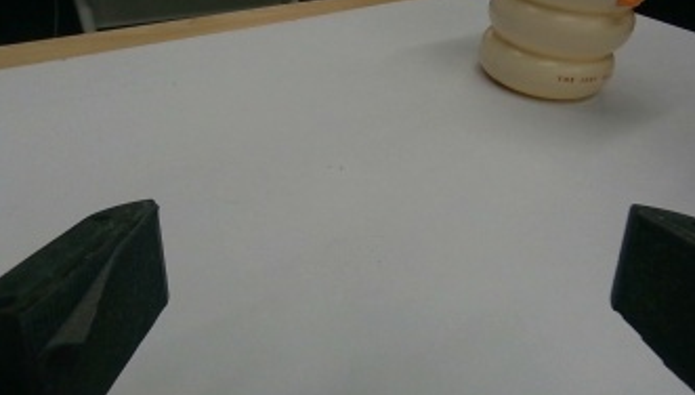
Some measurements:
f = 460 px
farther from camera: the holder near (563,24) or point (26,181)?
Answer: holder near (563,24)
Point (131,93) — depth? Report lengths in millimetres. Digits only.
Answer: 306
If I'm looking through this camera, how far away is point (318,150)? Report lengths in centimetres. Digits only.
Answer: 27.3
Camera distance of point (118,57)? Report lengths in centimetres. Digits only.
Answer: 34.5
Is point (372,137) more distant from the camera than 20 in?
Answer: No
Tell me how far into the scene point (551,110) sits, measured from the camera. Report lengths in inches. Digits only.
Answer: 13.2
